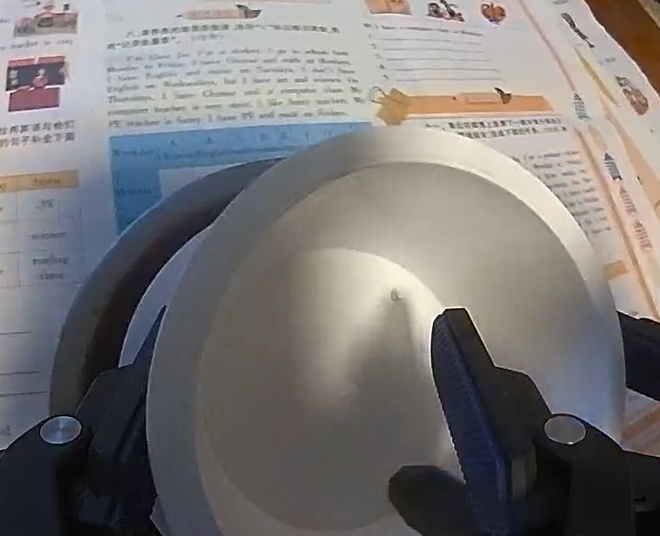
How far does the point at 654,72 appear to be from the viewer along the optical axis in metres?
0.332

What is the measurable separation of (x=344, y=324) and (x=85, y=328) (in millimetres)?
62

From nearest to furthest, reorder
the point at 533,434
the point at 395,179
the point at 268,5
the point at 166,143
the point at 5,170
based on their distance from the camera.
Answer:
the point at 533,434
the point at 395,179
the point at 5,170
the point at 166,143
the point at 268,5

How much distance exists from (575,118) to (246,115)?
178 millimetres

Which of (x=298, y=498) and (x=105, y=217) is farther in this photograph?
(x=105, y=217)

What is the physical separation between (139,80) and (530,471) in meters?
0.193

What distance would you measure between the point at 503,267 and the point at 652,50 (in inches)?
12.94

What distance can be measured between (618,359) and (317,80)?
167 millimetres

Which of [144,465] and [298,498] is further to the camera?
[298,498]

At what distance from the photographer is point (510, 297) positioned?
134 mm

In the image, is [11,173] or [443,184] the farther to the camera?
[11,173]

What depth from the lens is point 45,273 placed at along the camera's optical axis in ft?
0.546

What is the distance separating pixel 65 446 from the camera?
0.078 metres

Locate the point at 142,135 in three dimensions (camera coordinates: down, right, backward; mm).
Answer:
(-47, -69, -195)

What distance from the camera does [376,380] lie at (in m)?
0.137

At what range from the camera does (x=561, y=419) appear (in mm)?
85

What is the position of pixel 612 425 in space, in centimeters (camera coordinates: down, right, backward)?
(3.8, 6.4, -11.5)

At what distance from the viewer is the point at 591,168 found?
264 mm

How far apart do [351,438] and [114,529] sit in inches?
2.83

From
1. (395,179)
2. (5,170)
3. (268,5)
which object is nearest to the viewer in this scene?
(395,179)

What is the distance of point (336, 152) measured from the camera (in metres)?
0.098

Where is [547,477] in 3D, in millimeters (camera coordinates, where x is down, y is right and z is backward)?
(33, 32, -77)

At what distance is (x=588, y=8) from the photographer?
0.337 m
